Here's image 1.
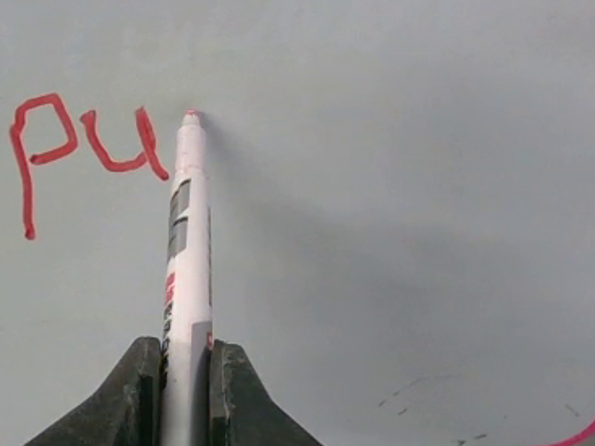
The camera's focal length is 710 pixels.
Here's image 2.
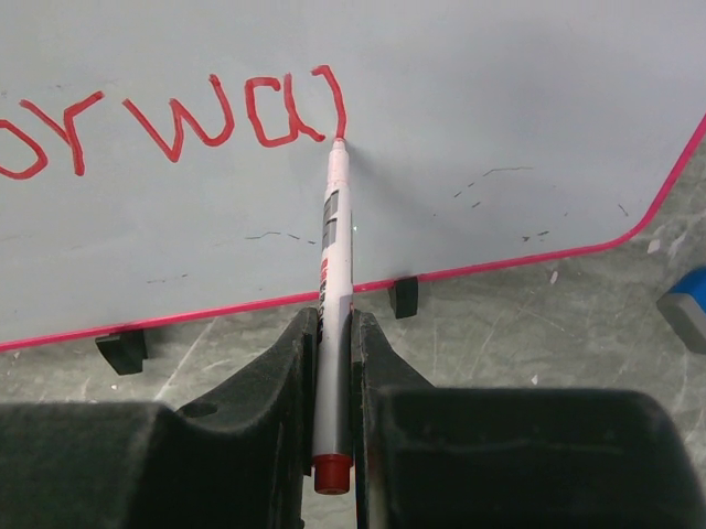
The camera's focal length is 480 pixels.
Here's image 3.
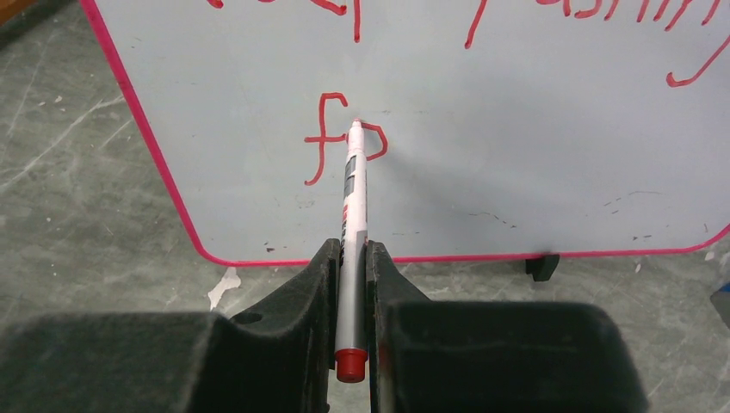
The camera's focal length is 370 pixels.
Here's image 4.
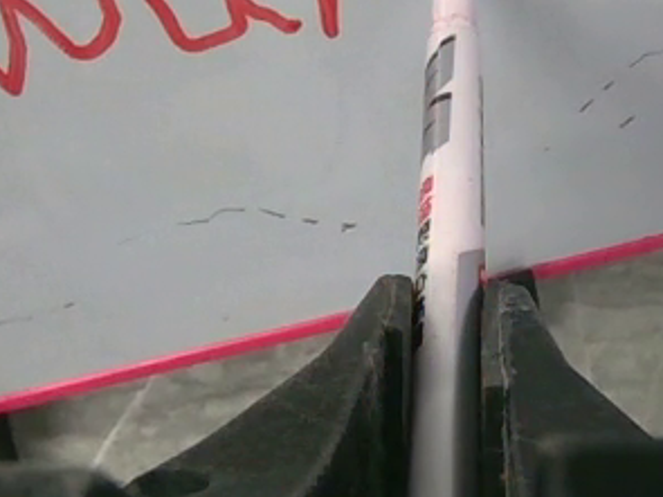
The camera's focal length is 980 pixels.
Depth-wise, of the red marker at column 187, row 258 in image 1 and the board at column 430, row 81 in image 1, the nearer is the red marker.
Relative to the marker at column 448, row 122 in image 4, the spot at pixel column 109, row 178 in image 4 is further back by 2.8 inches.
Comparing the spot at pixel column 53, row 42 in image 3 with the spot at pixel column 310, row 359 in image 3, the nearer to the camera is the spot at pixel column 310, row 359 in image 3.
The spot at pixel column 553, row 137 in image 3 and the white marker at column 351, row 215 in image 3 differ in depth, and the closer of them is the white marker at column 351, row 215 in image 3.
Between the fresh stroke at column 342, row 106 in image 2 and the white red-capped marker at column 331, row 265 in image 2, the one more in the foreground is the white red-capped marker.
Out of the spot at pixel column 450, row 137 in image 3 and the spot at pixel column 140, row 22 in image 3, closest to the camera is the spot at pixel column 140, row 22 in image 3.
